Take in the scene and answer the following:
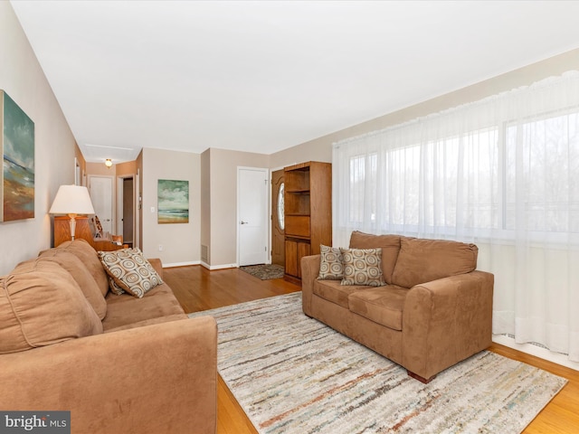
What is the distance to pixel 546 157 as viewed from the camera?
87.7 inches

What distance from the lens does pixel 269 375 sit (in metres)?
2.04

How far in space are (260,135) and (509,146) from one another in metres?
3.37

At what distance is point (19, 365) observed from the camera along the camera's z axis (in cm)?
92

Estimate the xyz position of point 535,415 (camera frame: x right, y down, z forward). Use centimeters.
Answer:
(143, 115, 165)

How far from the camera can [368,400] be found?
1.78 metres

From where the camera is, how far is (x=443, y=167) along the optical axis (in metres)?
2.91

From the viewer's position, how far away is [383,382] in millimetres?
1956

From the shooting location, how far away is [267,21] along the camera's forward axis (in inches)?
73.2

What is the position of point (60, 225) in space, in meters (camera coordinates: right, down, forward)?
(-2.39, 0.09, 2.96)

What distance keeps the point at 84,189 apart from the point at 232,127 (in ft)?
6.87

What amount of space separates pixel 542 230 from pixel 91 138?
6.18 m

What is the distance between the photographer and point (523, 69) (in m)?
2.42

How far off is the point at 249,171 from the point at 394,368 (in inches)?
185

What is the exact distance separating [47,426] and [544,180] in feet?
10.7

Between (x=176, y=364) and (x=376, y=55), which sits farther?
(x=376, y=55)

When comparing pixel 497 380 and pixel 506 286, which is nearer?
pixel 497 380

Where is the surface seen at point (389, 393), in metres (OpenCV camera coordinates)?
(0.65, 1.15, 1.84)

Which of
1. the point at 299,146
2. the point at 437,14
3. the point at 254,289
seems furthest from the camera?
the point at 299,146

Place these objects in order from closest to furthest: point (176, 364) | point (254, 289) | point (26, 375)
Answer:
point (26, 375), point (176, 364), point (254, 289)

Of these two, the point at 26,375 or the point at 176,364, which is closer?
the point at 26,375

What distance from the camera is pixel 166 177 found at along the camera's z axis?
5.66m

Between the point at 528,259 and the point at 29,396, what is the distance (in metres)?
3.16
